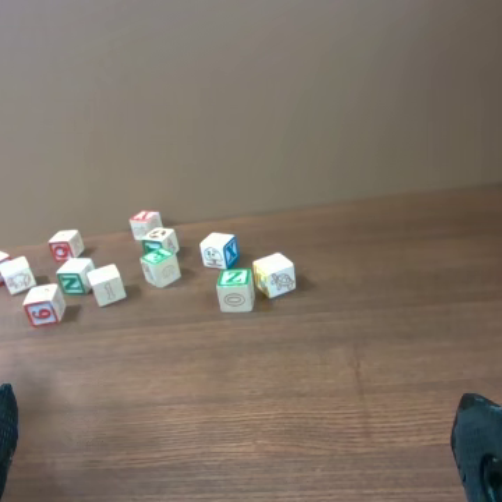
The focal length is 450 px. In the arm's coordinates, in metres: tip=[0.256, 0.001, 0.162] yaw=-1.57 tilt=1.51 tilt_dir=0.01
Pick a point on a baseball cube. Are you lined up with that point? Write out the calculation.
Baseball cube: pixel (272, 267)
Going straight down, the gripper lands: below the picture
Offset right in the picture ≈ 0.012 m
Offset up in the picture ≈ 0.315 m
Picture right, in the arm's axes = (cos(yaw), sin(yaw)) = (cos(-1.57), sin(-1.57)) = (0.001, -1.000)
Picture up, in the arm's axes = (-sin(yaw), cos(yaw)) = (1.000, 0.001)
Move = offset right · picture right + offset up · picture up = 0.012 · (0.001, -1.000) + 0.315 · (1.000, 0.001) = (0.315, -0.012) m
Goal = tip + move = (0.256, 0.001) + (0.315, -0.012) = (0.571, -0.011) m
Length of the move = √(0.315² + (-0.012)²) = 0.315 m
Lined up (within 0.02 m)? 0.315 ≥ 0.02, so no
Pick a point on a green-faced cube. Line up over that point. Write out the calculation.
Green-faced cube: pixel (234, 287)
Going straight down, the gripper lands: below the picture
Offset right in the picture ≈ -0.025 m
Offset up in the picture ≈ 0.290 m
Picture right, in the arm's axes = (cos(yaw), sin(yaw)) = (cos(-1.57), sin(-1.57)) = (0.001, -1.000)
Picture up, in the arm's axes = (-sin(yaw), cos(yaw)) = (1.000, 0.001)
Move = offset right · picture right + offset up · picture up = -0.025 · (0.001, -1.000) + 0.290 · (1.000, 0.001) = (0.290, 0.025) m
Goal = tip + move = (0.256, 0.001) + (0.290, 0.025) = (0.546, 0.026) m
Length of the move = √(0.290² + 0.025²) = 0.291 m
Lined up before the move (within 0.02 m)? 0.291 ≥ 0.02, so no
